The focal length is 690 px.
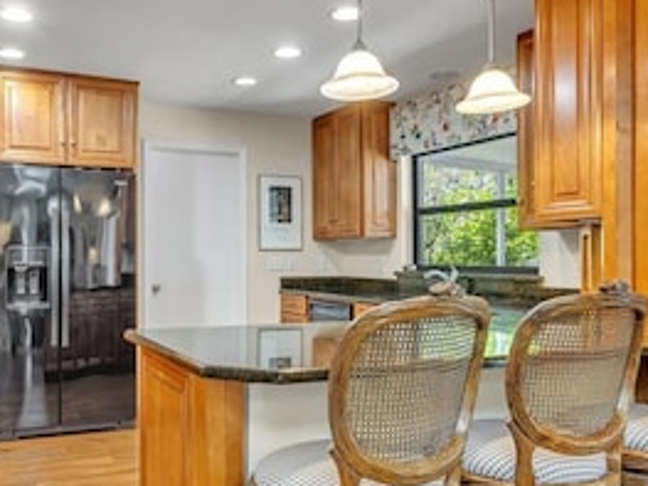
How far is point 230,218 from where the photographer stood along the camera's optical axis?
17.9 ft

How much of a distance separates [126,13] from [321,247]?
2951 millimetres

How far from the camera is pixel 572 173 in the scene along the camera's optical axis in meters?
2.74

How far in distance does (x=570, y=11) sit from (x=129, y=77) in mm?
2781

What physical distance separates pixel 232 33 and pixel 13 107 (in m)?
1.56

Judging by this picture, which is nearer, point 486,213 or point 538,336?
point 538,336

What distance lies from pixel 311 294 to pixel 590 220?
2584 millimetres

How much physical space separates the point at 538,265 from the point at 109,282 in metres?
2.61

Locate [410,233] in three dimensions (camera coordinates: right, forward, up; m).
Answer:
(0.61, 5.24, 0.07)

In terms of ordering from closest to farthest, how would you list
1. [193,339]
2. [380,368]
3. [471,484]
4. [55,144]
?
[380,368]
[471,484]
[193,339]
[55,144]

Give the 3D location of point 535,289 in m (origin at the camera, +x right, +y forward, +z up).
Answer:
(1.13, 3.95, -0.26)

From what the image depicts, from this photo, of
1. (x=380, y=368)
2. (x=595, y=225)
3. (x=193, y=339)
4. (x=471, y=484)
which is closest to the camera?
(x=380, y=368)

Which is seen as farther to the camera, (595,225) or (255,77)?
(255,77)

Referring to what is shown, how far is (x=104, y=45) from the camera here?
3.75m

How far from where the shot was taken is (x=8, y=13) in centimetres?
321

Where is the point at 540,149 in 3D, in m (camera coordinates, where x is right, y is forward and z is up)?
(0.85, 2.90, 0.37)

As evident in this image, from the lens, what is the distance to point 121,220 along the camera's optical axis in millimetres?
4363

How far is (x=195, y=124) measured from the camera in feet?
17.3

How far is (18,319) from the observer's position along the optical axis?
13.2ft

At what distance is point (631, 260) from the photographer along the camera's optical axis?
2.55 metres

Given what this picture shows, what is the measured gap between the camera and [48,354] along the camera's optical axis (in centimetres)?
411

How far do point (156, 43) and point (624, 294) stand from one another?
2.91 metres

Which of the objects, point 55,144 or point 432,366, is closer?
point 432,366
